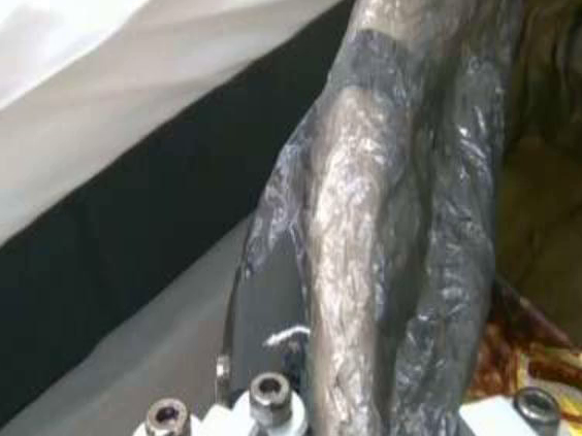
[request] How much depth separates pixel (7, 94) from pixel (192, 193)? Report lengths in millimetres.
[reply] 206
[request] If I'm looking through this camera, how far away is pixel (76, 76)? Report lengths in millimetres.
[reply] 271
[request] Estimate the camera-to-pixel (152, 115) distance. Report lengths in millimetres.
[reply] 360
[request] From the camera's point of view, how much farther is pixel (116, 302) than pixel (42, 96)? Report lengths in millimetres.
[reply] 164
